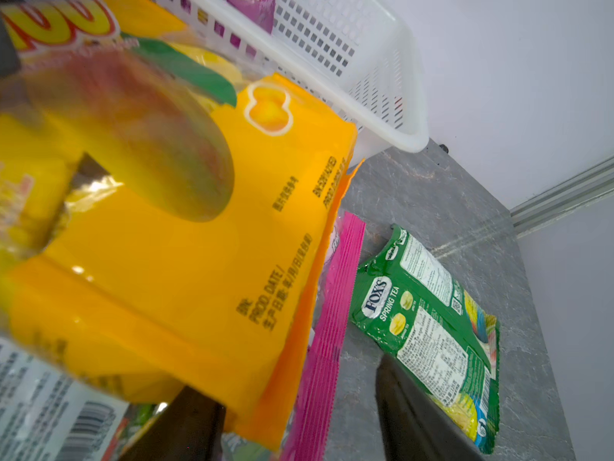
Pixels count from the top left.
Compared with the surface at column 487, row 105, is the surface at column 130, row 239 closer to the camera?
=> yes
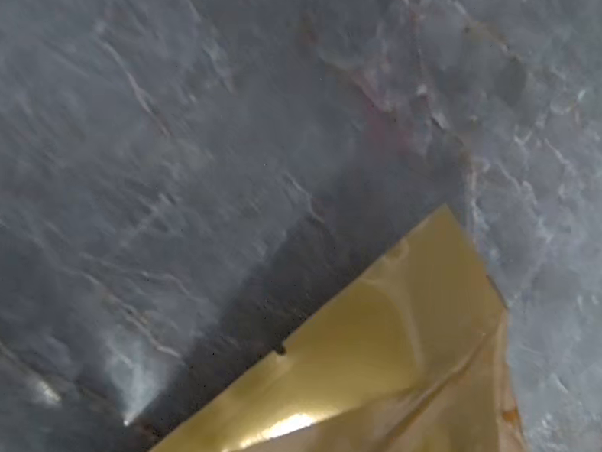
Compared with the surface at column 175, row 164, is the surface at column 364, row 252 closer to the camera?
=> no
